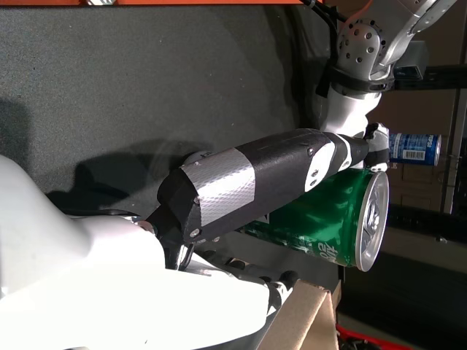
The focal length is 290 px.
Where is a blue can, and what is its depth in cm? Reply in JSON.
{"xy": [412, 148], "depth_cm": 46.5}
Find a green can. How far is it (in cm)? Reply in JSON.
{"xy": [328, 222], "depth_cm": 15.0}
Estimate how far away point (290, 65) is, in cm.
32.1
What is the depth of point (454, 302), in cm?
235.8
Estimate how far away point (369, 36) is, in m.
0.26
